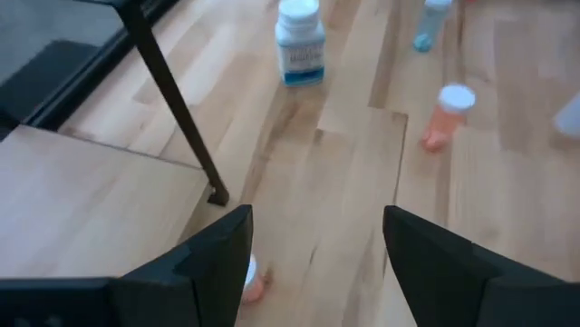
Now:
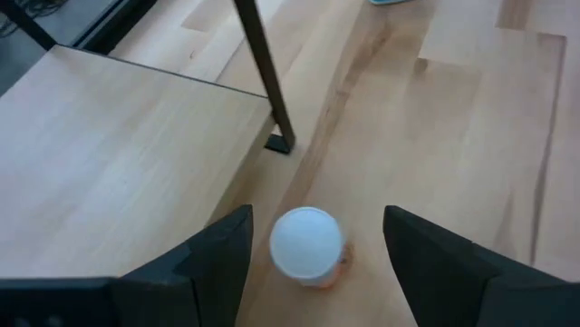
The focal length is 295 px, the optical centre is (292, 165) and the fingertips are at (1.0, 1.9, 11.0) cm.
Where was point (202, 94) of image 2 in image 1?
[154, 169]
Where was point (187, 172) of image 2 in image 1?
[147, 228]
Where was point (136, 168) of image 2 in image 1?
[105, 227]
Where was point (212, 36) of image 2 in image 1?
[158, 110]
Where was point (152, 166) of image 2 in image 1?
[120, 225]
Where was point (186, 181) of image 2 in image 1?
[147, 235]
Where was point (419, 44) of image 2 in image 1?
[317, 119]
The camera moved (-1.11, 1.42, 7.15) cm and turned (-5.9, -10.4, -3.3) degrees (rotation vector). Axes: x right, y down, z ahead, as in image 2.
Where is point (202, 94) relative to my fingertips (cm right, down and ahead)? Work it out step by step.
In image 1: (154, 169)
Lens distortion: small
Without the rotation = (154, 169) rotated by (5.9, 10.4, 3.3) degrees = (215, 133)
Parallax in y = 133 - 94 = 39 px
Pixels from centre = 133 - 165 = -32 px
Depth = (focal length * move down - pixels from centre * move ahead) / parallax = (295 * 1.42 - (-32) * 7.15) / 39 = (418.9 - (-228.8)) / 39 = 647.7 / 39 = 16.6 cm
Right of the camera = (x - centre x) * depth / focal length = (202 - 292) * 16.6 / 295 = -5.1 cm
Down from the camera = (y - centre y) * depth / focal length = (94 - 165) * 16.6 / 295 = -4.0 cm
Offset = (right, down, depth) - fingertips = (-5.1, -4.0, 16.6) - (1.0, 1.9, 11.0) = (-6.1, -5.9, 5.6) cm
Would the fingertips close on that exact spot? no
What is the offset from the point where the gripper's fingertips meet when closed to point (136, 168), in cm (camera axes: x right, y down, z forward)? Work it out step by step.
In image 1: (105, 227)
Lens distortion: small
Without the rotation = (105, 227) rotated by (5.9, 10.4, 3.3) degrees = (173, 183)
Parallax in x = 173 - 136 = 37 px
Pixels from centre = 173 - 292 = -119 px
Depth = (focal length * move right - pixels from centre * move ahead) / parallax = (295 * (-1.11) - (-119) * 7.15) / 37 = (-327.45 - (-850.85)) / 37 = 523.4 / 37 = 14.1 cm
Right of the camera = (x - centre x) * depth / focal length = (136 - 292) * 14.1 / 295 = -7.5 cm
Down from the camera = (y - centre y) * depth / focal length = (168 - 165) * 14.1 / 295 = 0.1 cm
Offset = (right, down, depth) - fingertips = (-7.5, 0.1, 14.1) - (1.0, 1.9, 11.0) = (-8.5, -1.8, 3.1) cm
Would the fingertips close on that exact spot? no
